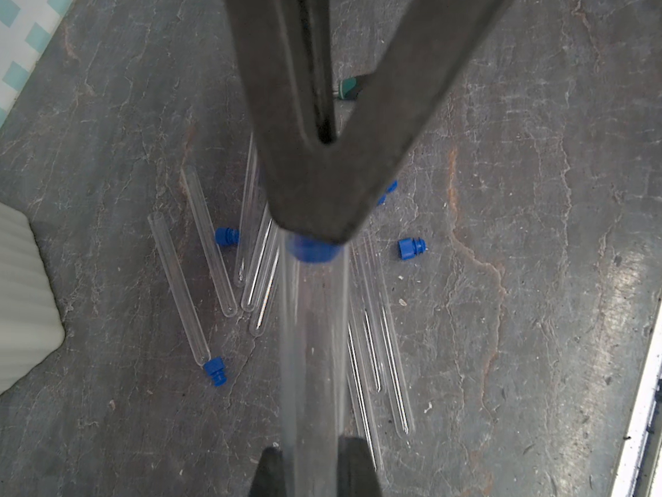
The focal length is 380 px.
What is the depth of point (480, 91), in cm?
33.3
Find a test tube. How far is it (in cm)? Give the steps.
Position in the image: (198, 205)
Opposite edges: (186, 166), (232, 317)
Apparent size = √((232 − 186)² + (317 − 166)²) = 158 px
Actual size ≈ 15.8 cm
Depth = focal length × actual size / apparent size = 380 × 15.8 / 158 = 38.0 cm
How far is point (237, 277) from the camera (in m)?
0.347
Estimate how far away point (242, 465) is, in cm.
30.5
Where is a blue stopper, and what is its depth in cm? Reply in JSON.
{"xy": [213, 367], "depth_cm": 31.8}
